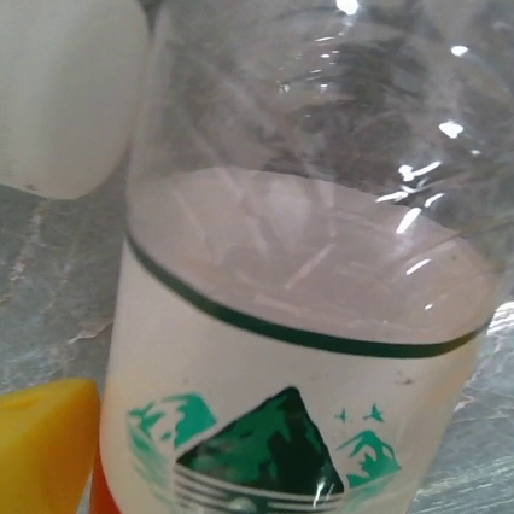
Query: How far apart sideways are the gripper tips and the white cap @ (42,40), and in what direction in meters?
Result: left by 0.040 meters
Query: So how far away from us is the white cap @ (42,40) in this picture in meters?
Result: 0.068 meters
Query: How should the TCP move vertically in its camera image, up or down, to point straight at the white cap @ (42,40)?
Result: up
